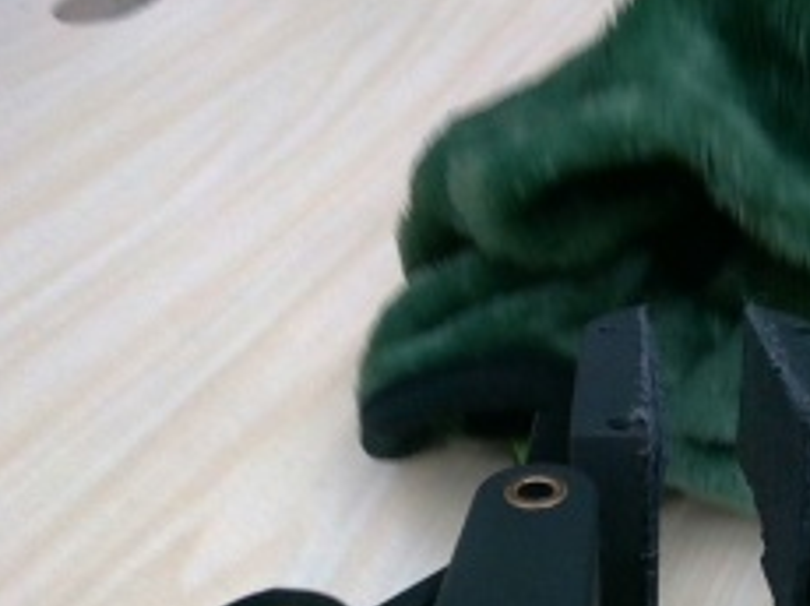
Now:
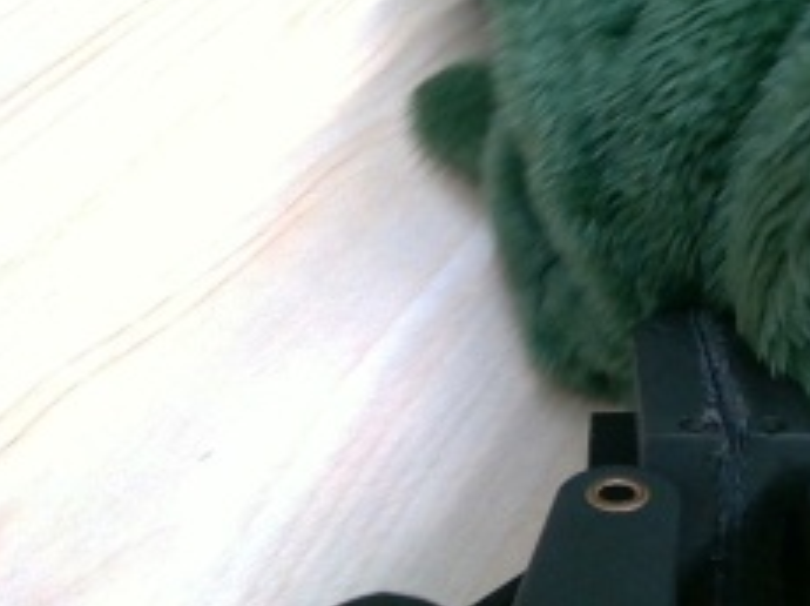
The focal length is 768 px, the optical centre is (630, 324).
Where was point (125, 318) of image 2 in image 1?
[277, 405]
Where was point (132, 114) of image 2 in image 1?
[282, 287]
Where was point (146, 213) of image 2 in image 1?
[290, 343]
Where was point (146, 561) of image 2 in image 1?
[288, 543]
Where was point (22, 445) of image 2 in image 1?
[217, 481]
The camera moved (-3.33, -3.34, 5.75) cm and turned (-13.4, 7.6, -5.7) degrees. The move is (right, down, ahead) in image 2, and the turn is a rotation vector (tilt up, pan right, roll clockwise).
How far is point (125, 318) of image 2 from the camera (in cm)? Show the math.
Same point in image 1: (277, 405)
Lens distortion: small
Without the rotation = (277, 405) rotated by (13.4, -7.6, 5.7) degrees = (143, 180)
Parallax in y = 180 − 318 = -138 px
Pixels from centre = 180 − 324 = -144 px
Depth = (focal length × move down − pixels from centre × move ahead) / parallax = (768 × (-3.34) − (-144) × 5.75) / (-138) = (-2565.12 − (-828)) / (-138) = -1737.12 / (-138) = 12.6 cm
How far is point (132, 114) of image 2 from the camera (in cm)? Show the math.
Same point in image 1: (282, 287)
Lens distortion: small
Without the rotation = (282, 287) rotated by (13.4, -7.6, 5.7) degrees = (145, 46)
Parallax in y = 46 − 114 = -68 px
Pixels from centre = 46 − 324 = -278 px
Depth = (focal length × move down − pixels from centre × move ahead) / parallax = (768 × (-3.34) − (-278) × 5.75) / (-68) = (-2565.12 − (-1598.5)) / (-68) = -966.62 / (-68) = 14.2 cm
